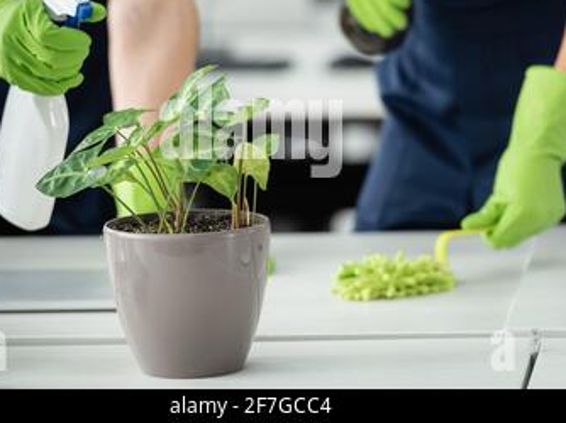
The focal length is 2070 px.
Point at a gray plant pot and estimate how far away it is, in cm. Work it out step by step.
Pixel: (190, 296)
Opposite edges: (119, 312), (265, 280)
Apparent size = sqrt((265 - 119)^2 + (312 - 280)^2) = 149 px
True size ≈ 13.5 cm
Distance = focal length * true size / apparent size = 2070 * 13.5 / 149 = 187.6 cm
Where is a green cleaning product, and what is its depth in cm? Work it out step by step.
Pixel: (397, 274)
Opposite edges: (332, 290), (478, 232)
Apparent size = sqrt((478 - 332)^2 + (290 - 232)^2) = 157 px
True size ≈ 16.7 cm
Distance = focal length * true size / apparent size = 2070 * 16.7 / 157 = 220.2 cm
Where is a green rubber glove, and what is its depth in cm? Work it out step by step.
Pixel: (534, 159)
Opposite edges: (502, 247), (565, 73)
Apparent size = sqrt((565 - 502)^2 + (247 - 73)^2) = 185 px
True size ≈ 21.6 cm
Distance = focal length * true size / apparent size = 2070 * 21.6 / 185 = 241.7 cm
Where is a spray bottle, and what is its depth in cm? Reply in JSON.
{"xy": [34, 129], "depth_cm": 218.0}
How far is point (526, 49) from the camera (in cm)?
292.6
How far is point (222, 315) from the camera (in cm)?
188.7
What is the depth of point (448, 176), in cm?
298.4
